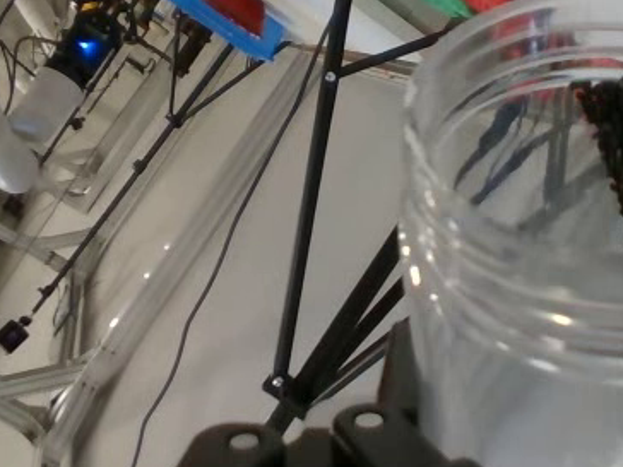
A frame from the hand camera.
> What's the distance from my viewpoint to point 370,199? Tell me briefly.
The range from the camera to point 370,199 is 1886 mm.
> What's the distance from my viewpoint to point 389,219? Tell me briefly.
The range from the camera to point 389,219 is 1767 mm.
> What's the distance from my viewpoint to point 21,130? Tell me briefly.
The range from the camera to point 21,130 is 1586 mm.
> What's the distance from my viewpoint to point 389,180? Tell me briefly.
The range from the camera to point 389,180 is 1855 mm.
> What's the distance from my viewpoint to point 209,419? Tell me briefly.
The range from the camera to point 209,419 is 2031 mm.
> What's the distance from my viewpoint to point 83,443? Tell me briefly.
The range from the camera to point 83,443 is 2772 mm.
